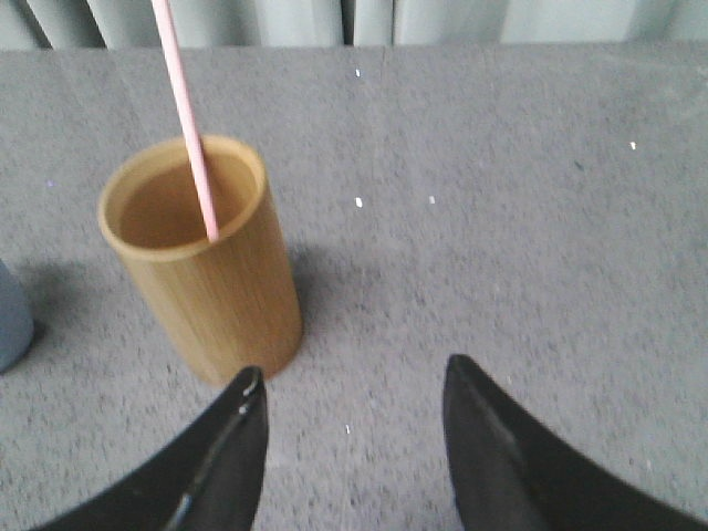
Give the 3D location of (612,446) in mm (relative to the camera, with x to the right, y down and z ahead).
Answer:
(143, 106, 300)

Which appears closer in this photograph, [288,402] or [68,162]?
[288,402]

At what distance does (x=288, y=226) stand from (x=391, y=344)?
13.1 centimetres

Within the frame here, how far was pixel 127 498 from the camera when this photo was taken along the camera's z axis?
0.07 metres

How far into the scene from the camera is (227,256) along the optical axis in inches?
9.68

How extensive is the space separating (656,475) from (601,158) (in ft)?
0.84

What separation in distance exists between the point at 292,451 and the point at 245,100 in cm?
35.4

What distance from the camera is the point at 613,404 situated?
0.32 metres

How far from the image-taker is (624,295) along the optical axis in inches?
14.26

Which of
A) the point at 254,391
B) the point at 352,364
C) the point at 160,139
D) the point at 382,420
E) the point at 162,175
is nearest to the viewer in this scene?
the point at 254,391

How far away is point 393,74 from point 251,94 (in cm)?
14.3

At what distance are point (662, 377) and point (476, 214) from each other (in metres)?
0.17

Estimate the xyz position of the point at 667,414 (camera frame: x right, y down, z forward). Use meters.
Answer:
(0.178, 0.091, 0.309)

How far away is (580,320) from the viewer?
35.2cm

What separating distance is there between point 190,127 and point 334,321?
0.508ft

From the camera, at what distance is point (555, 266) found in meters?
0.38

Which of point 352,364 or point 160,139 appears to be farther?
point 160,139

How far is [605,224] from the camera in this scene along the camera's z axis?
404 mm

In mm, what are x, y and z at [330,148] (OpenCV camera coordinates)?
(-18, -92, 481)

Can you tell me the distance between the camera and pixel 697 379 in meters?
0.32

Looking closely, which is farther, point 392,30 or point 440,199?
point 392,30

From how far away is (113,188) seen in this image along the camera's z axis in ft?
0.88

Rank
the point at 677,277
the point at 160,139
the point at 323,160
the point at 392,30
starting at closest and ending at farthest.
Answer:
the point at 677,277, the point at 323,160, the point at 160,139, the point at 392,30
